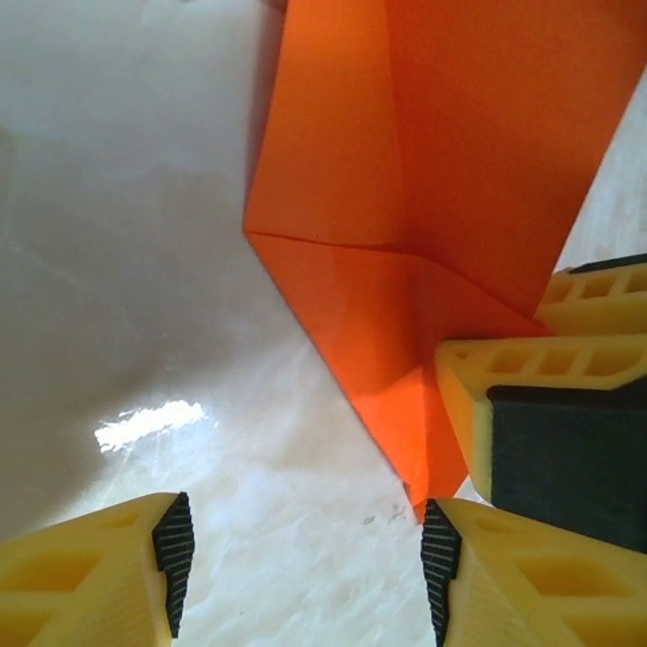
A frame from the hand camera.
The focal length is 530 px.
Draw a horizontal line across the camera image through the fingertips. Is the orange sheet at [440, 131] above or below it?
above
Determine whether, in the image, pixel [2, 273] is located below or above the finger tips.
above
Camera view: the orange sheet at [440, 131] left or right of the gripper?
right
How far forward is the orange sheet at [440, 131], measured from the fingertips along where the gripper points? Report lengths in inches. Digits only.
2.6
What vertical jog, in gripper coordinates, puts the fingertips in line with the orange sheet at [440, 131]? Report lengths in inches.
up: 2.3
